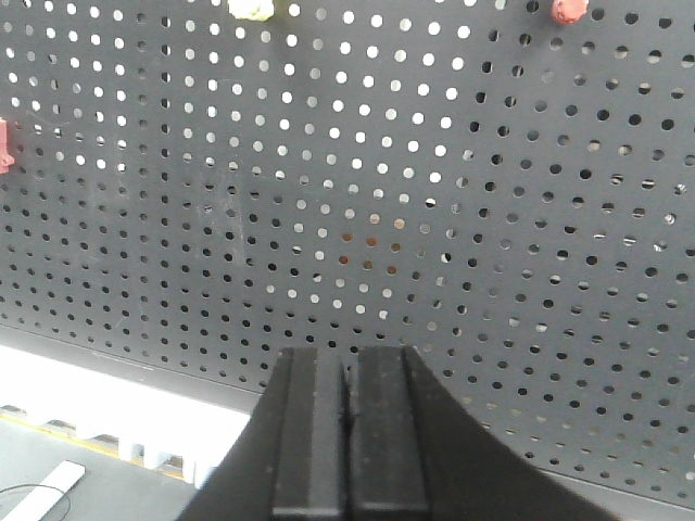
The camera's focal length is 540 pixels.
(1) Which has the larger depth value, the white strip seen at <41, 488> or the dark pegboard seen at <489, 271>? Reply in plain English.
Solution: The white strip, by depth.
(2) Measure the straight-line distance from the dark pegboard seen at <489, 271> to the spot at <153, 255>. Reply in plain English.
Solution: It comes to 232 mm.
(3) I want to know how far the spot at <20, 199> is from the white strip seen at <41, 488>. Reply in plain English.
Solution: My estimate is 1179 mm.
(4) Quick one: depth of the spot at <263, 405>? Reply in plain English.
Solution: It's roughly 92 mm from the lens.
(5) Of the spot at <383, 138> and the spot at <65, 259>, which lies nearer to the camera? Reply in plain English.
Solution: The spot at <383, 138> is nearer the lens.
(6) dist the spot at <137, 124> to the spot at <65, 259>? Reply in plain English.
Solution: It comes to 128 mm.
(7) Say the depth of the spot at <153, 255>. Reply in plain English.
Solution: Depth: 386 mm.
